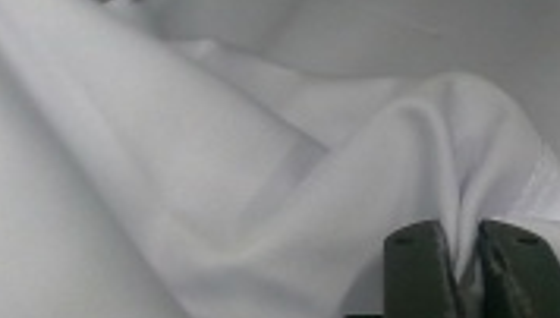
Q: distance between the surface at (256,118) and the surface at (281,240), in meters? Roughly 0.030 meters
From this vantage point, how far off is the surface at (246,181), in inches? Roughly 5.3 inches
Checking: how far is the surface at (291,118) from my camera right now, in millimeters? Roughly 150 millimeters
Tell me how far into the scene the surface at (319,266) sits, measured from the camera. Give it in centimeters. Roughly 11.9 centimeters
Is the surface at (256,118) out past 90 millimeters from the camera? Yes
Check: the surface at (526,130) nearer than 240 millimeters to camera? Yes
